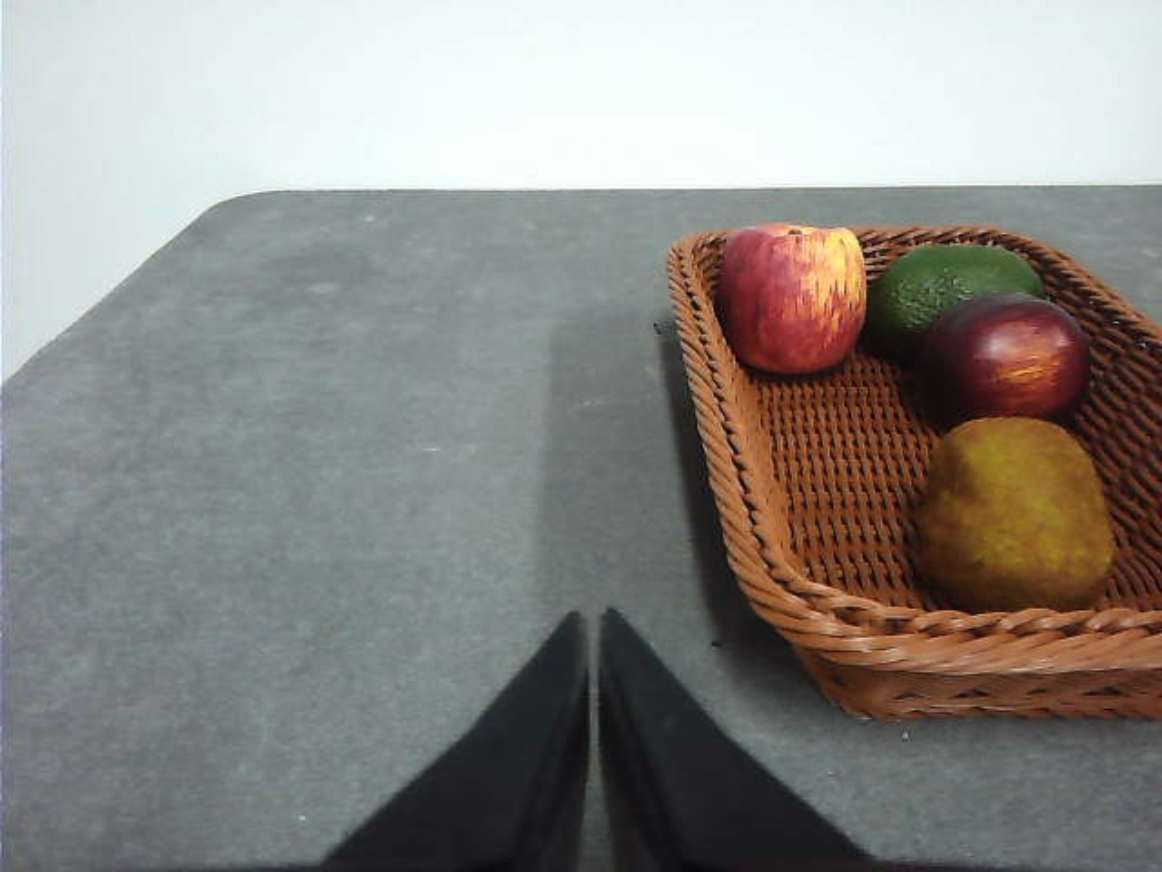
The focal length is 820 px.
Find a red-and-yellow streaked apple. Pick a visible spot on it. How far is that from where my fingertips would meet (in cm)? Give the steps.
Where the fingertips would meet: pixel (601, 635), depth ≈ 12.3 cm
Red-and-yellow streaked apple: pixel (792, 297), depth ≈ 36.8 cm
Ahead = object depth - fingertip depth = 36.8 - 12.3 = 24.5 cm
Right of the fingertips ≈ 8.7 cm
Down from the fingertips ≈ -9.2 cm
Distance = √(ahead² + right² + down²) = √(24.5² + 8.7² + (-9.2)²) = 27.6 cm
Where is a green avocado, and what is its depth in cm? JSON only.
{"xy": [948, 289], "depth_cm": 38.1}
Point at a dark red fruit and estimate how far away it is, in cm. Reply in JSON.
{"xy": [1006, 358], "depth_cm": 32.9}
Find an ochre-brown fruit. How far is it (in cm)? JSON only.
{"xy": [1010, 516], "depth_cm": 24.6}
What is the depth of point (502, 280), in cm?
53.9
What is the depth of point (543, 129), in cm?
67.2
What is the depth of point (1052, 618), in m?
0.202
